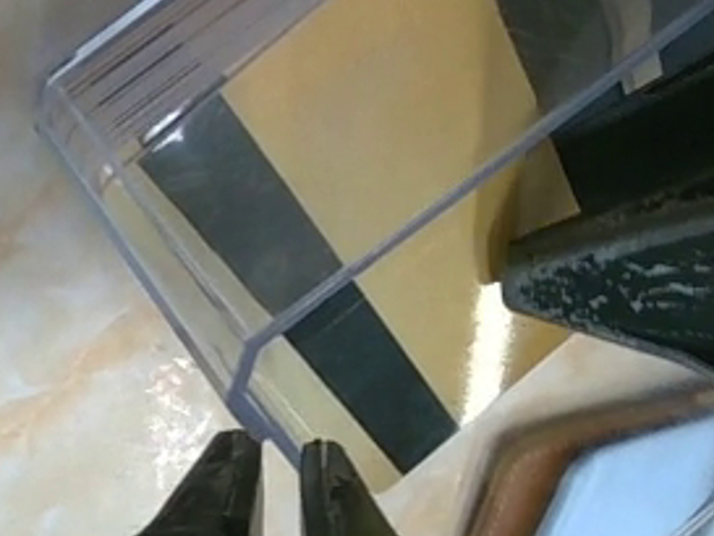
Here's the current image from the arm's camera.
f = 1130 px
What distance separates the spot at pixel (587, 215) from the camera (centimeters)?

16.3 cm

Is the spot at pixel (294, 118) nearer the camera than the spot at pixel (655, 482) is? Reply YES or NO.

YES

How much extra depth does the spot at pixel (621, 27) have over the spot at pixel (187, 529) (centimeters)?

7.5 cm

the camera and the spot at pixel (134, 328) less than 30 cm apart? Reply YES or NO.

YES

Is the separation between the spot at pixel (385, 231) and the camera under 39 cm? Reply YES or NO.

YES

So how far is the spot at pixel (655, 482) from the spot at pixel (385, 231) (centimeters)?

15.0 cm

